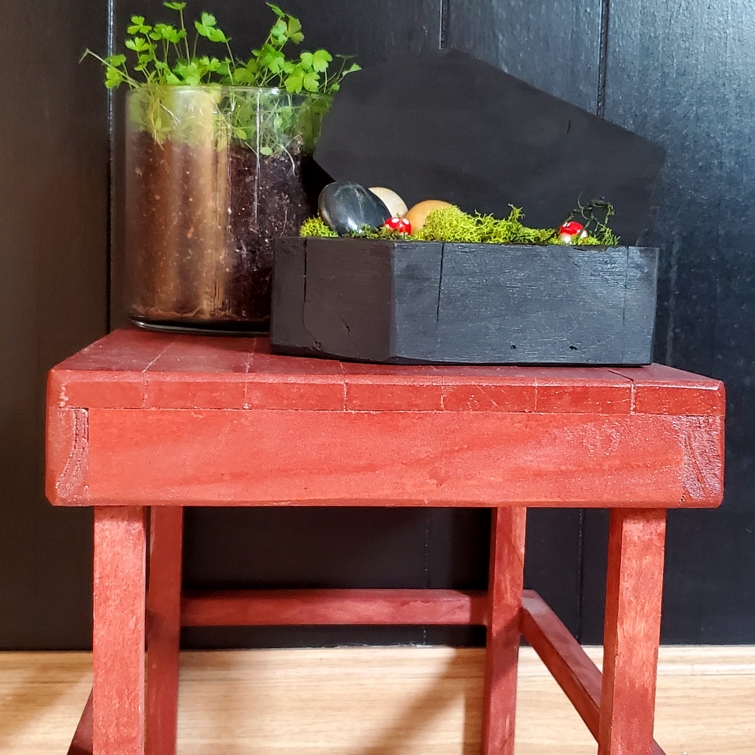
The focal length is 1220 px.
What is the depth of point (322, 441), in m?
0.56
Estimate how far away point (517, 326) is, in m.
0.60
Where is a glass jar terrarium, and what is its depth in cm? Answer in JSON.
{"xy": [213, 199], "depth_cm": 68.2}
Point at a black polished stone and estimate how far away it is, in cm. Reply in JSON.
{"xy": [351, 208], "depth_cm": 63.9}
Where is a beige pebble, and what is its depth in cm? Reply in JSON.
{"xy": [424, 212], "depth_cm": 67.5}
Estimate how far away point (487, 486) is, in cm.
56.3
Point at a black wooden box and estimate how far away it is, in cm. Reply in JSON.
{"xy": [463, 301], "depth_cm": 59.8}
